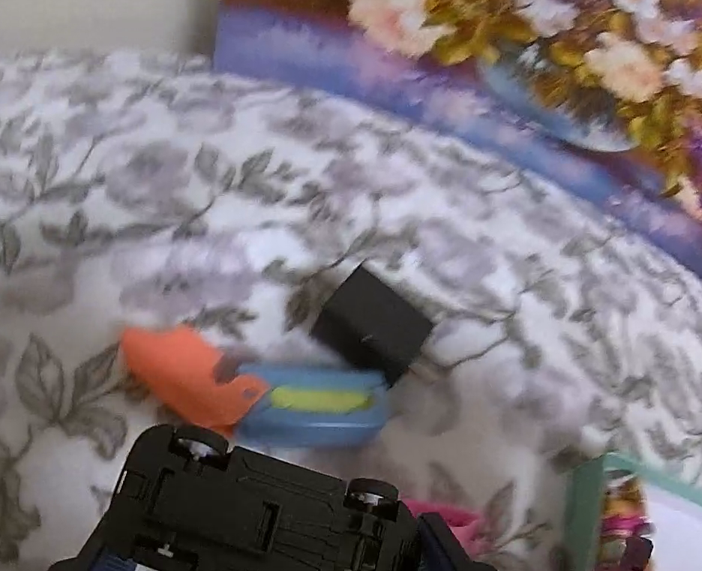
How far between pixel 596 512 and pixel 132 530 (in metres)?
0.21

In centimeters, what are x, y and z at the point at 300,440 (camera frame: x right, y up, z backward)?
(-2.1, -6.7, -19.3)

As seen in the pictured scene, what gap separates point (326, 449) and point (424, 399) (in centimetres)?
6.1

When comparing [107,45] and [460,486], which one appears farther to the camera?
[107,45]

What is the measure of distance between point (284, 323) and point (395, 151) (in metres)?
0.20

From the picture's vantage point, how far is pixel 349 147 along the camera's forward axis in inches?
13.91

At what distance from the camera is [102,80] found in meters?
0.36

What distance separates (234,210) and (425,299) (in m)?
0.13

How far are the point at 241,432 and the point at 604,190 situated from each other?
1.349ft

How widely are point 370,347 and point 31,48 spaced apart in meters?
0.52

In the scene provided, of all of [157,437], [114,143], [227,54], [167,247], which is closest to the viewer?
[157,437]

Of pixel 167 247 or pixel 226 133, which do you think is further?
pixel 226 133

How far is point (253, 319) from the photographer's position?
237 mm

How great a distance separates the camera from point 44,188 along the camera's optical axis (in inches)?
10.29

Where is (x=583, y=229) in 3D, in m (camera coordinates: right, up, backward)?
(0.214, 0.061, -0.385)

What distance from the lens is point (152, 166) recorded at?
11.55 inches

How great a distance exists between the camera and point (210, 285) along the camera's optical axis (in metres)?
0.24

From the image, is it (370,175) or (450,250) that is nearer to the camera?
(450,250)

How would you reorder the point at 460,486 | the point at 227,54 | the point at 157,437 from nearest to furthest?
the point at 157,437
the point at 460,486
the point at 227,54

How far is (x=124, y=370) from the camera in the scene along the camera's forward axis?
0.20m

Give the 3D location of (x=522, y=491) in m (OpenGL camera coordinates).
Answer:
(0.096, -0.103, -0.218)

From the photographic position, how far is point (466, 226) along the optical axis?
32.9 centimetres

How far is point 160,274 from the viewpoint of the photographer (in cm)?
23.4
